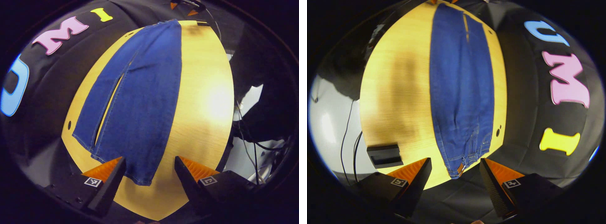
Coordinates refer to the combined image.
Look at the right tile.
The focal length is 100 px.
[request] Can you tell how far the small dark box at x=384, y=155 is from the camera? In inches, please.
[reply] 5.9 in.
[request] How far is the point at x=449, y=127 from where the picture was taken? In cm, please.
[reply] 28.0 cm.
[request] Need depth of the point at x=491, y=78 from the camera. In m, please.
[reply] 0.468 m.
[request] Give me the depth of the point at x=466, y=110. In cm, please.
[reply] 32.7 cm.
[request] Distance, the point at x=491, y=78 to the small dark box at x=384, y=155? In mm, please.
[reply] 550 mm.
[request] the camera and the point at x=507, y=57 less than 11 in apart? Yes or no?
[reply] No.
